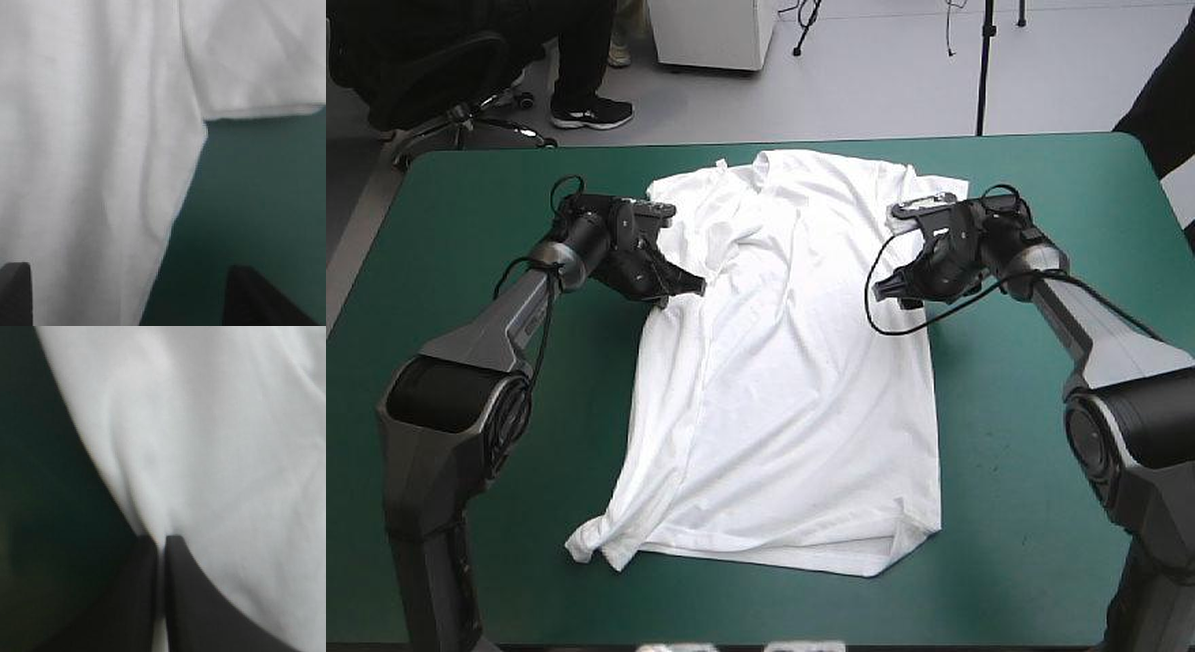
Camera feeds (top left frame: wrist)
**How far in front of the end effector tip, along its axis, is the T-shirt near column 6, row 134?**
1.6 inches.

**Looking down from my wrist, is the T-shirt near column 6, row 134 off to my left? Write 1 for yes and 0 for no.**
1

